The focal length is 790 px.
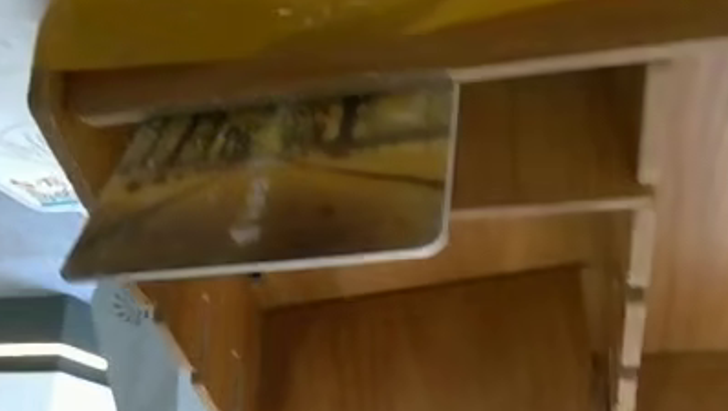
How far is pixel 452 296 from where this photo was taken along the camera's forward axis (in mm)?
231

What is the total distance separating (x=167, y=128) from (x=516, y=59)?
58 mm

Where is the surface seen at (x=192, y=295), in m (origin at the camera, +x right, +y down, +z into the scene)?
(-0.043, 0.023, 0.195)

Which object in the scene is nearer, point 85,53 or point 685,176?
point 85,53

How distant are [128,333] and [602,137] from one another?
1260 millimetres

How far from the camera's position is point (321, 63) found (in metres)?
0.132

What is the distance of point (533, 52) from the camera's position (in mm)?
124

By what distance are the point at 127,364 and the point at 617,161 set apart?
1.249 m

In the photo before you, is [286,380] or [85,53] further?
[286,380]

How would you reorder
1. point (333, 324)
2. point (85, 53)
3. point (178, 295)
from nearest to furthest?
point (85, 53), point (178, 295), point (333, 324)

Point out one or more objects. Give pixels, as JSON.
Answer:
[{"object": "gold-printed card", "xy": [273, 179]}]

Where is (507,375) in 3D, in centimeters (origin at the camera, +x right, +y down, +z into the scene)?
(3.8, 4.6, 21.6)

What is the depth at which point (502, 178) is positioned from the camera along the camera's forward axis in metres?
0.146

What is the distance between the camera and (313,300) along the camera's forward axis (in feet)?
0.804

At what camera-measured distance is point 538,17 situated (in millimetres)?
125

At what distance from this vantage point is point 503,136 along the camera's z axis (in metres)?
0.150

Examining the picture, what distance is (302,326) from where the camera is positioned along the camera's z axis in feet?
0.797

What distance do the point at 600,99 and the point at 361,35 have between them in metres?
0.046
